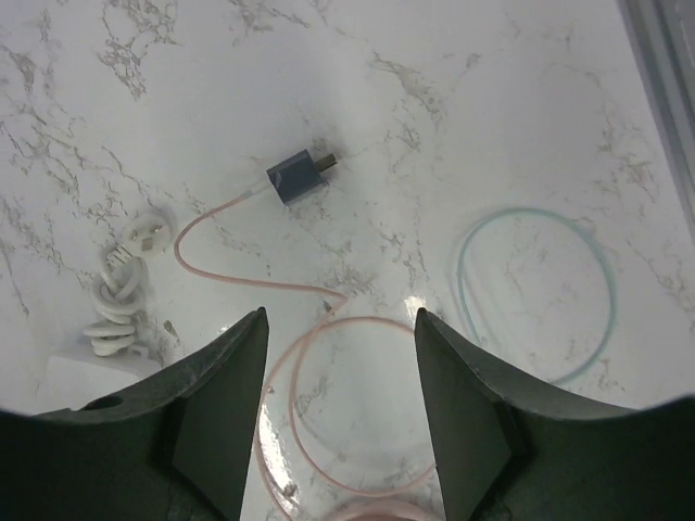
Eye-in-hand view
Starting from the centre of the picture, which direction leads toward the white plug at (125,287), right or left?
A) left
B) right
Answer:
A) left
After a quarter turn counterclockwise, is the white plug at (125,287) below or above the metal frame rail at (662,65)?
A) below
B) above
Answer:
A) below
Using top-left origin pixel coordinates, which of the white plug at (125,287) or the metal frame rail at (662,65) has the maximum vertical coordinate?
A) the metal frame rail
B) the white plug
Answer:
B) the white plug
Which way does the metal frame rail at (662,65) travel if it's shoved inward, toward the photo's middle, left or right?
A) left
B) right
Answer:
A) left
